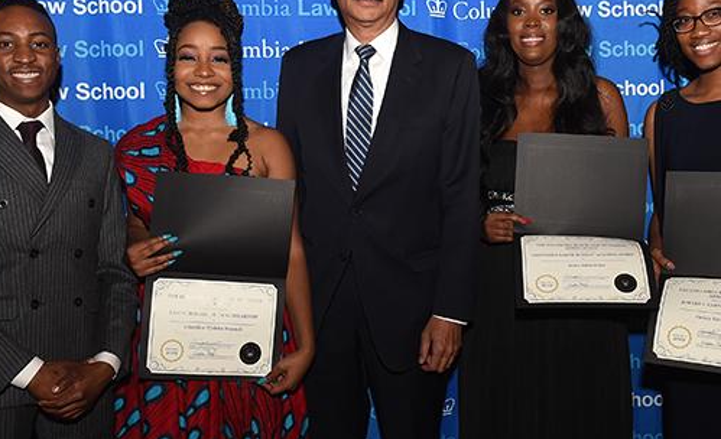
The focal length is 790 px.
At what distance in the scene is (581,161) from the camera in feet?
9.21

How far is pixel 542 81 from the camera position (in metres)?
3.15

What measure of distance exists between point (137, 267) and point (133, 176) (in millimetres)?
301

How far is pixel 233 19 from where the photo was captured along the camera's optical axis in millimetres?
2580

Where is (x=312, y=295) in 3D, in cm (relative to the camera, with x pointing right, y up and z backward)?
(-16, -26, -273)

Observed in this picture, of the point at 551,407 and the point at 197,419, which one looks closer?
the point at 197,419

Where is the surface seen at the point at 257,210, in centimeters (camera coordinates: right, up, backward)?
(-31, 3, -236)

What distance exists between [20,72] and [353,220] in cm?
115

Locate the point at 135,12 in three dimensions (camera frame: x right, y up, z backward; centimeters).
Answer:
(-101, 93, -349)

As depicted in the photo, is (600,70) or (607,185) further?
(600,70)

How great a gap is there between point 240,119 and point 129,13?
125 centimetres

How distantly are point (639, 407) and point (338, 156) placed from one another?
2227 millimetres

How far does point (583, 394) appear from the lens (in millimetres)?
3072

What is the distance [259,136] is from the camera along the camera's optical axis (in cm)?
258

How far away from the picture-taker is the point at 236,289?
7.76 ft

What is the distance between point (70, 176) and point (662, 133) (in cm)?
218

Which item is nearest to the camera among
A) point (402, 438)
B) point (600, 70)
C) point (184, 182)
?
point (184, 182)

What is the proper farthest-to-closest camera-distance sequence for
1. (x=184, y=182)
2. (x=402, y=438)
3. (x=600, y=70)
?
(x=600, y=70), (x=402, y=438), (x=184, y=182)

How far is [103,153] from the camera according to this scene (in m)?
2.56

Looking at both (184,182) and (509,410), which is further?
(509,410)

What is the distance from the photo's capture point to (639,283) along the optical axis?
272 cm

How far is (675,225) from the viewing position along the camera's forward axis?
109 inches

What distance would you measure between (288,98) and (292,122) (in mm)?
91
